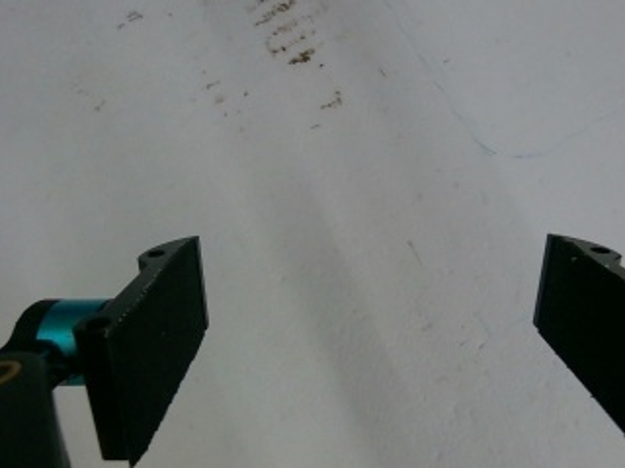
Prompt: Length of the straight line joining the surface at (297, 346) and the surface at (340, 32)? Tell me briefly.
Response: 18 centimeters

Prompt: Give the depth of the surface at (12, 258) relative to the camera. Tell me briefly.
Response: 23 centimeters, roughly.

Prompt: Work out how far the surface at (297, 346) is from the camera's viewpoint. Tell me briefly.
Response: Roughly 22 centimeters from the viewpoint.

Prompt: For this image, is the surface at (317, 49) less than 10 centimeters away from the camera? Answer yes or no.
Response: No

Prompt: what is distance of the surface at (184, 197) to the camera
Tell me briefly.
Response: 23 centimeters or so.

